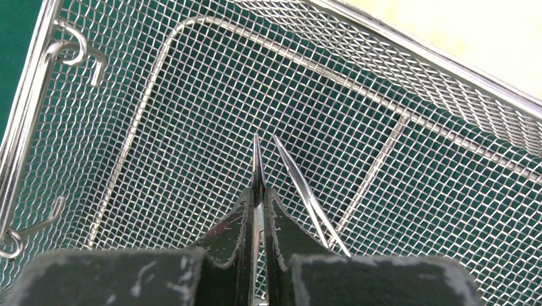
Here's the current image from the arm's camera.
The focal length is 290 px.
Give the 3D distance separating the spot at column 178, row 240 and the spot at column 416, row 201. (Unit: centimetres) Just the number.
16.5
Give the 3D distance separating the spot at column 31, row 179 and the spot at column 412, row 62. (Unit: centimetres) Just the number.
20.9
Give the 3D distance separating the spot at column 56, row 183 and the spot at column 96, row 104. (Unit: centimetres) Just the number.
5.7
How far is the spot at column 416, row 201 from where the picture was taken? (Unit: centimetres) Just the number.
18.7
